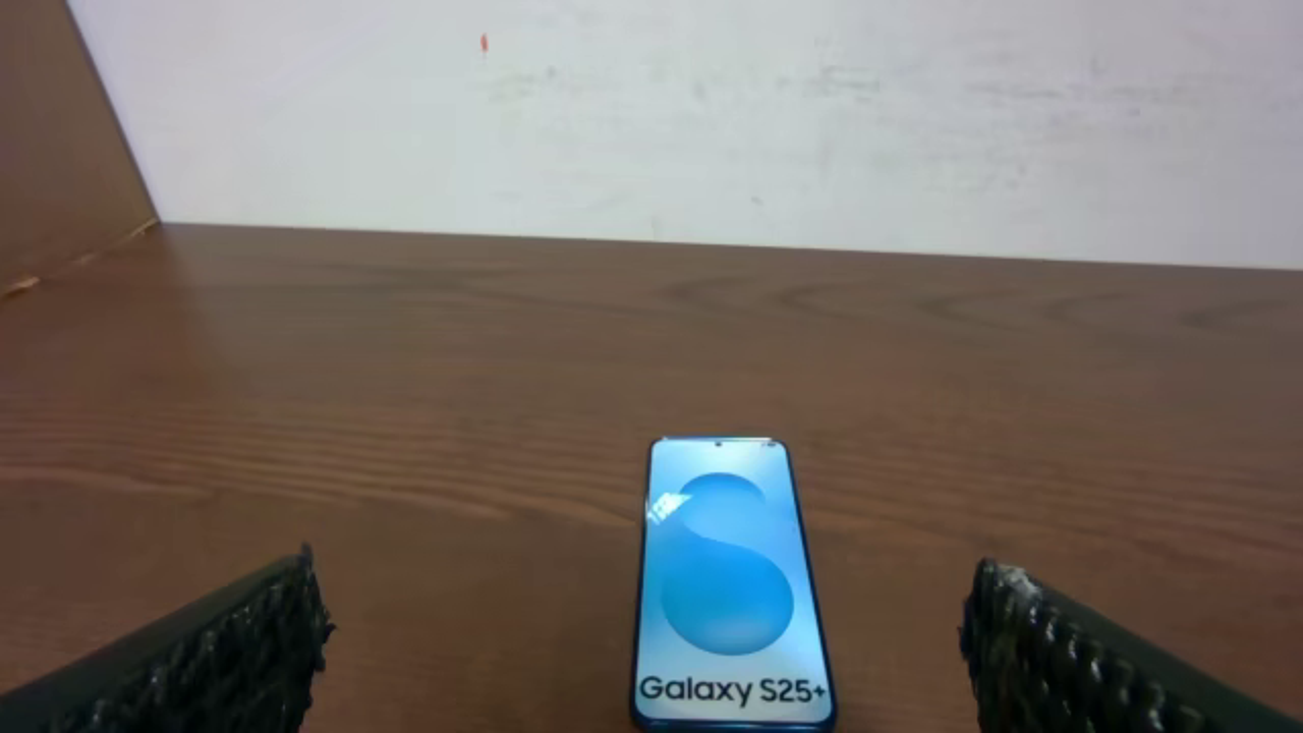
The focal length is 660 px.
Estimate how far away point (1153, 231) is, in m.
0.567
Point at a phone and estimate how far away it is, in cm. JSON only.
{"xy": [729, 652], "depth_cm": 25.4}
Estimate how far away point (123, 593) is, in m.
0.282
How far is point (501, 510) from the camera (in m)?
0.328
